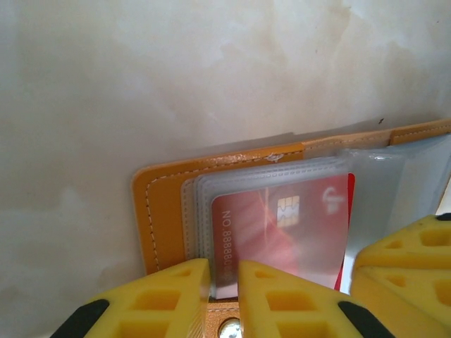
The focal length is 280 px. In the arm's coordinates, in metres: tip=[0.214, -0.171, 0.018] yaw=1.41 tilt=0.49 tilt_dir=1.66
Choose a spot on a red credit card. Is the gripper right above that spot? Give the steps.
Red credit card: at (289, 228)
Spot straight below the gripper: (223, 272)
Error right in the picture ≈ 0.025 m
Error up in the picture ≈ 0.011 m
Picture right, in the arm's axes = (cos(yaw), sin(yaw)) = (cos(1.41), sin(1.41)) = (0.160, 0.987)
Picture up, in the arm's axes = (-sin(yaw), cos(yaw)) = (-0.987, 0.160)
Move = error right · picture right + error up · picture up = 0.025 · (0.160, 0.987) + 0.011 · (-0.987, 0.160) = (-0.007, 0.026) m
New position = tip + move = (0.214, -0.171) + (-0.007, 0.026) = (0.207, -0.145) m
Distance to move = √((-0.007)² + 0.026²) = 0.027 m
Lined up (within 0.02 m)? 0.027 ≥ 0.02, so no
